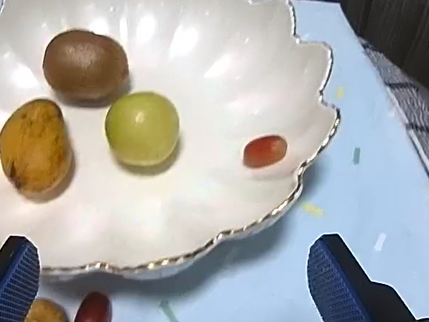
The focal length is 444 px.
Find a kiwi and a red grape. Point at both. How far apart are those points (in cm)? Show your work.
Kiwi: at (85, 67), depth ≈ 30.8 cm
Red grape: at (265, 150), depth ≈ 26.9 cm
Offset across the image ≈ 13.1 cm
Depth offset = 30.8 − 26.9 = 3.9 cm
Straight-line distance = √(offset across the image² + depth offset²) = √(13.1² + 3.9²) = 13.7 cm
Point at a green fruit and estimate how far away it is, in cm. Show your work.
Position in the image: (142, 129)
Edge pixels: (142, 91), (142, 172)
Apparent size = 172 − 91 = 81 px
Real size ≈ 5.2 cm
Distance from the camera = focal length × real size / apparent size = 444 × 5.2 / 81 = 28.5 cm
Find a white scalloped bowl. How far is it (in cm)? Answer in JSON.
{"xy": [224, 203], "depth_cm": 26.3}
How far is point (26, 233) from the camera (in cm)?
25.1
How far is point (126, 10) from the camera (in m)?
0.37
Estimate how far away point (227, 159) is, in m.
0.29
